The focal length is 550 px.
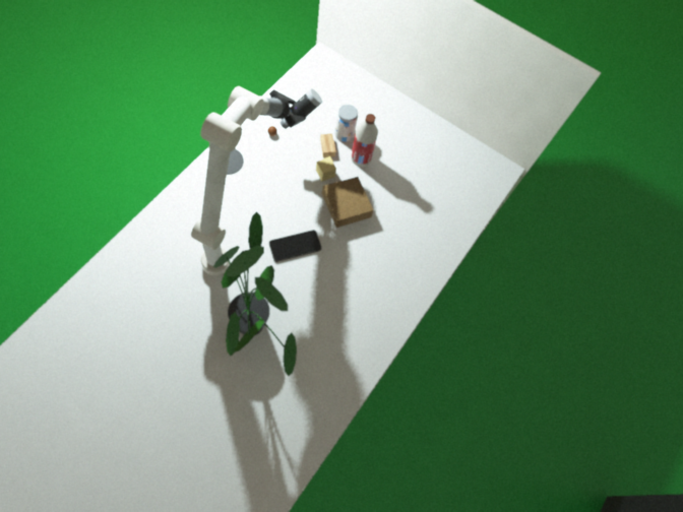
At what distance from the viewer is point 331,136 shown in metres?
1.749

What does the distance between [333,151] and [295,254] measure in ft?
1.209

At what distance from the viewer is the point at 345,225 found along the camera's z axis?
1.648 m

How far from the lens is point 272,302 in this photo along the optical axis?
1.171 m

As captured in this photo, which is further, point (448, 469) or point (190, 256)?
point (448, 469)

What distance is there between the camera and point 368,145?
164.4 centimetres

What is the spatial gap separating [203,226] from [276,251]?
0.293 m

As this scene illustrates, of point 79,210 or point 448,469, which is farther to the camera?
point 79,210

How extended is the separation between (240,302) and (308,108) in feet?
1.887

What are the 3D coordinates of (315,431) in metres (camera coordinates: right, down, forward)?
(-0.066, 0.446, 1.397)

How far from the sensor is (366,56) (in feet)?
6.094

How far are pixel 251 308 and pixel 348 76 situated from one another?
0.929m

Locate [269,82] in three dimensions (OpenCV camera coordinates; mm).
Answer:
(-368, -889, 2809)

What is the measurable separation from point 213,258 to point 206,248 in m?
0.063

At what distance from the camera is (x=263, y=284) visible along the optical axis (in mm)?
1170

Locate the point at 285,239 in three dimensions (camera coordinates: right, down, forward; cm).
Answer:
(-16.5, -4.9, 160.3)

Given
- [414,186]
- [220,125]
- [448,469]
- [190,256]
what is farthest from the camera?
[448,469]

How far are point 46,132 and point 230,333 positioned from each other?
186.4cm

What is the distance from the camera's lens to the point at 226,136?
1.133m

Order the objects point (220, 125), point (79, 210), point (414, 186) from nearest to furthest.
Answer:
point (220, 125) < point (414, 186) < point (79, 210)

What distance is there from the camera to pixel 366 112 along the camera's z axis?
1837 millimetres

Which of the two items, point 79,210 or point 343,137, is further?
point 79,210

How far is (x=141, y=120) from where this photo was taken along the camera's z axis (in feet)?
8.640
